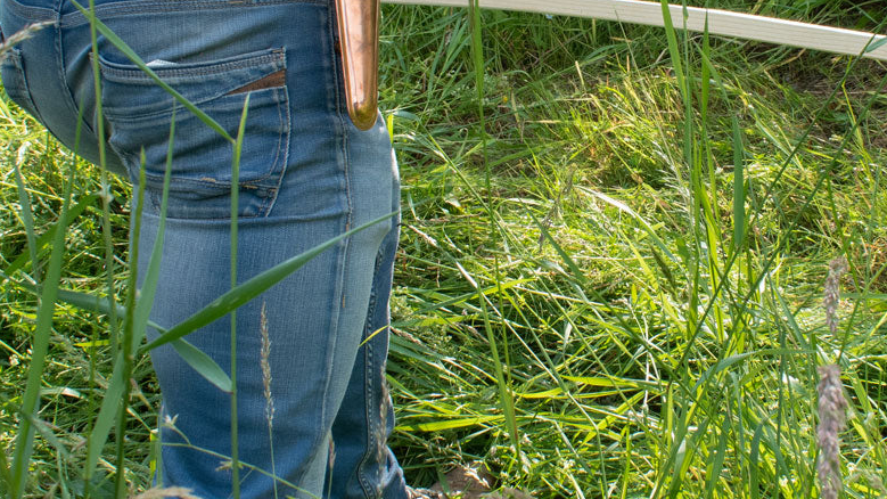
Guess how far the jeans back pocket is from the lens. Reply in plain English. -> From the lens, the jeans back pocket is about 5.2 feet away.
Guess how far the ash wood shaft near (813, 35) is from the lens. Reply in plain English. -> From the lens, the ash wood shaft near (813, 35) is about 8.2 feet away.
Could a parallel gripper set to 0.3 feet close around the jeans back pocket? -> Nope
